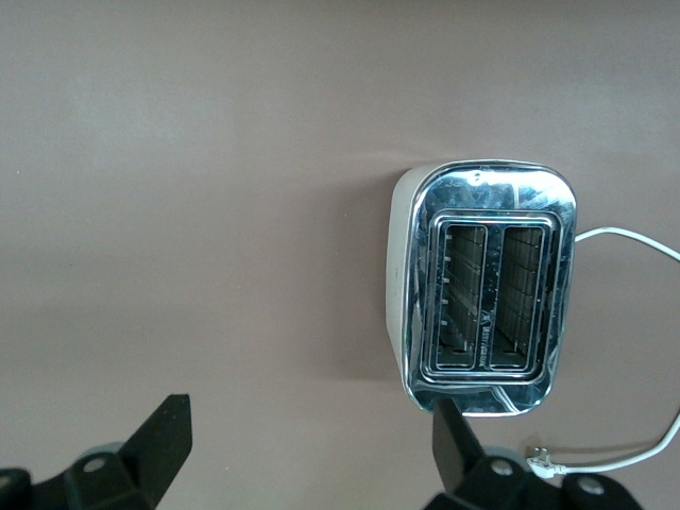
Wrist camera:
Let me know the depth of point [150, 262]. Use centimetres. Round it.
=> 55
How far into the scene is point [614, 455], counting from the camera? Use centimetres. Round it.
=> 62
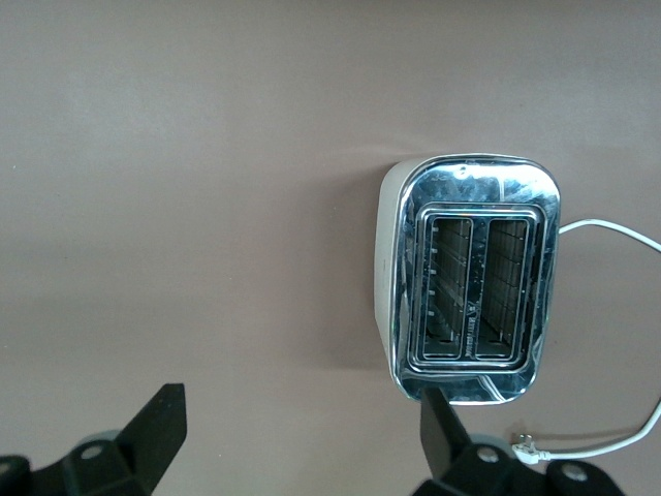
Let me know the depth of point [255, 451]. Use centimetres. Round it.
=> 62
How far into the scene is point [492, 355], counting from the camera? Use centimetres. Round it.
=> 39
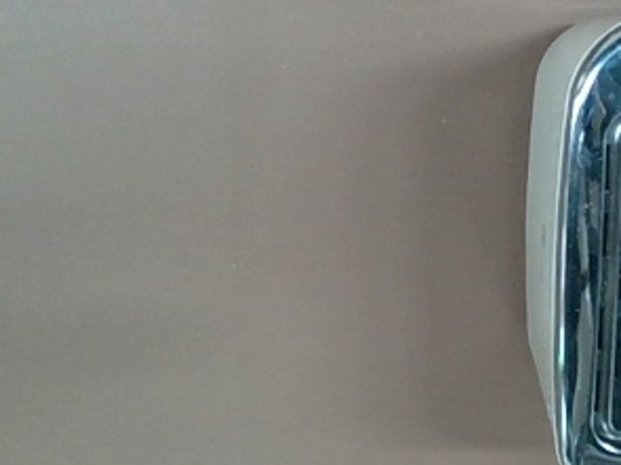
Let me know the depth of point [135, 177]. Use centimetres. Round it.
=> 57
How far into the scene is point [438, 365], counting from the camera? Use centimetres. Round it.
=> 57
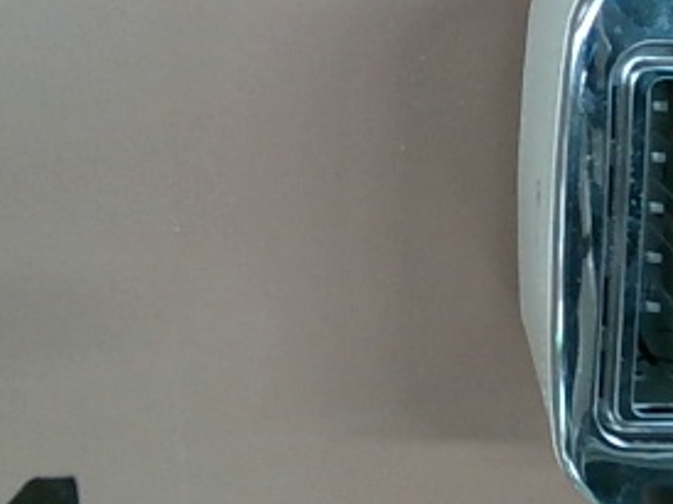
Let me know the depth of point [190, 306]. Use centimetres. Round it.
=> 58
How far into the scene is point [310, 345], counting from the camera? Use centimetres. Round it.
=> 59
